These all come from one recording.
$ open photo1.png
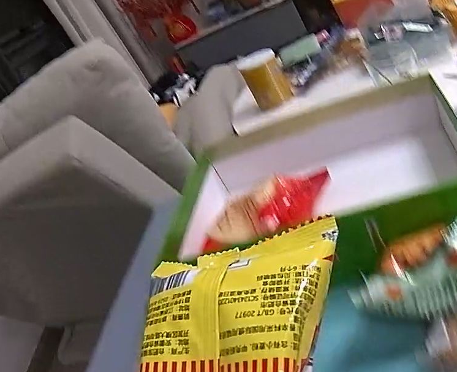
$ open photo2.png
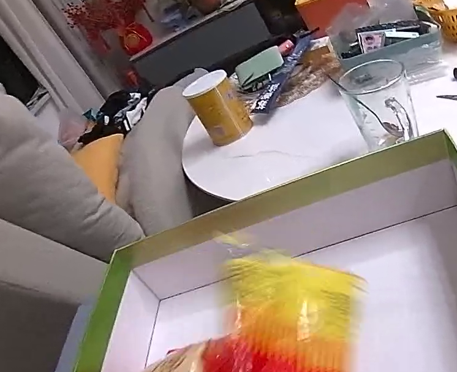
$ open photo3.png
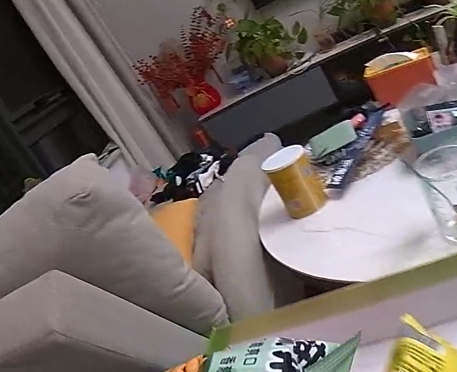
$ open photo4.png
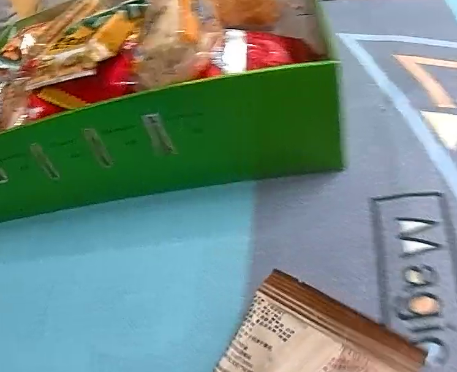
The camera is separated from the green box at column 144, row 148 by two hundred thirty-six millimetres.
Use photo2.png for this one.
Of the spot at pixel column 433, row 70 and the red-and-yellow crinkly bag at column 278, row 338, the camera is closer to the red-and-yellow crinkly bag at column 278, row 338.
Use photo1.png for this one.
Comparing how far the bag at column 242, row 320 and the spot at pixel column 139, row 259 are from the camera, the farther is the spot at pixel column 139, row 259.
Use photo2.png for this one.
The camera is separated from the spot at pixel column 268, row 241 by three hundred forty millimetres.
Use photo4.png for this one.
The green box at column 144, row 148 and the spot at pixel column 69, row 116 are forty-three millimetres apart.
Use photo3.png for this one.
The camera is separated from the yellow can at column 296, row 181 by eight hundred six millimetres.
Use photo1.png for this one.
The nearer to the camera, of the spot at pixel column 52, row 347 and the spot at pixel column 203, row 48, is the spot at pixel column 52, row 347.
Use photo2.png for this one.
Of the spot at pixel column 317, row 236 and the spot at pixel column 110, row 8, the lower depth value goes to the spot at pixel column 317, row 236.
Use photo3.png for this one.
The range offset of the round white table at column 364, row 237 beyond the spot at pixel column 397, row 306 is three hundred forty millimetres.
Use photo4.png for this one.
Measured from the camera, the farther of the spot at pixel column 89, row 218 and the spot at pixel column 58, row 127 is the spot at pixel column 89, row 218.
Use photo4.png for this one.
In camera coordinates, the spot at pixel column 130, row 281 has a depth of two hundred twenty-two millimetres.
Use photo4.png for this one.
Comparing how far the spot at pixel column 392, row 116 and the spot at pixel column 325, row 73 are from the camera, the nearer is the spot at pixel column 325, row 73.
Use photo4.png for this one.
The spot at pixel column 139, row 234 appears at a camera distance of two hundred forty-three millimetres.
